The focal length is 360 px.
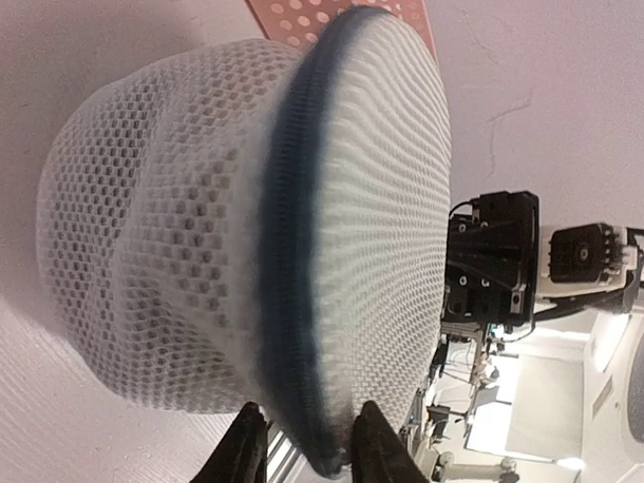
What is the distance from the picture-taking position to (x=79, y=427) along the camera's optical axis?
0.146 m

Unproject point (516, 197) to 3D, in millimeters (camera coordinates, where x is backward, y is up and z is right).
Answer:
(-235, 31, 141)

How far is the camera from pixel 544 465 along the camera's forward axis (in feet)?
11.143

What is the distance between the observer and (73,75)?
0.427ft

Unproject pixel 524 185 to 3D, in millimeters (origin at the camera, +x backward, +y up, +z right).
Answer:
(-652, 113, 413)

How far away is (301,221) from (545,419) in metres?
5.220

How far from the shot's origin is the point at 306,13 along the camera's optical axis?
219 millimetres

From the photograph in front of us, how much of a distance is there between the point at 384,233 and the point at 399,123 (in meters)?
0.033

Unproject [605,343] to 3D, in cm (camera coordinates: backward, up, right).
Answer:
(-345.4, -130.2, 357.2)

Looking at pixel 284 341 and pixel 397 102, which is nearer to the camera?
pixel 284 341

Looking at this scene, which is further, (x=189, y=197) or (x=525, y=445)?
(x=525, y=445)

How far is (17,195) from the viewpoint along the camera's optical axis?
11.7 centimetres

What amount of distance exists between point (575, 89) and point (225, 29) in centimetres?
60.9

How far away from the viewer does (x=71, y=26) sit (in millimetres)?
122

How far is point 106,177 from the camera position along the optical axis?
0.100 metres

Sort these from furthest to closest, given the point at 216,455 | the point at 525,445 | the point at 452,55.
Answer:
the point at 525,445 → the point at 452,55 → the point at 216,455

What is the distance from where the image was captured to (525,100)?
21.91 inches

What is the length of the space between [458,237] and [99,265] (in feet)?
0.654

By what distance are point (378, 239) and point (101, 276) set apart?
0.277ft

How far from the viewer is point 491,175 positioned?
2.213 ft

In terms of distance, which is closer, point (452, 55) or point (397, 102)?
point (397, 102)

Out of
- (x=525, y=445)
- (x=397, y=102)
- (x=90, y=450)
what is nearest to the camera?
(x=397, y=102)

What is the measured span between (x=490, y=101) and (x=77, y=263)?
0.682 m
